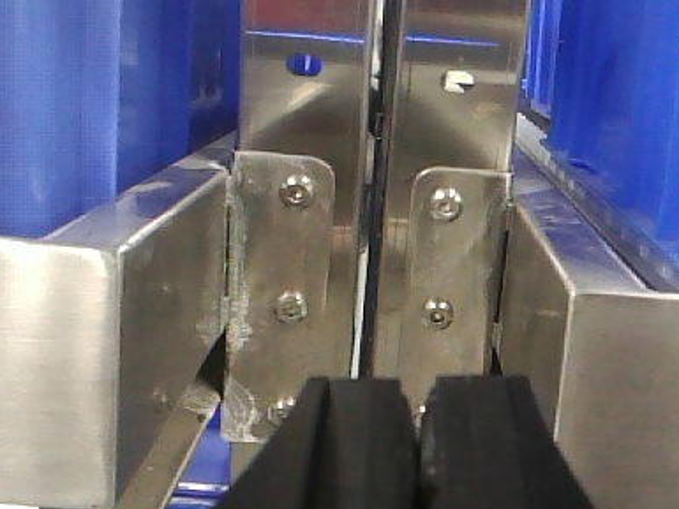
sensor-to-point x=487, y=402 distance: 100 millimeters.
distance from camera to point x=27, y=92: 263 millimeters.
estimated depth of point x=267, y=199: 307 millimeters.
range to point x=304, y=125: 302 millimeters.
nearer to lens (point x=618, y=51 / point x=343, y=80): Point x=343, y=80.
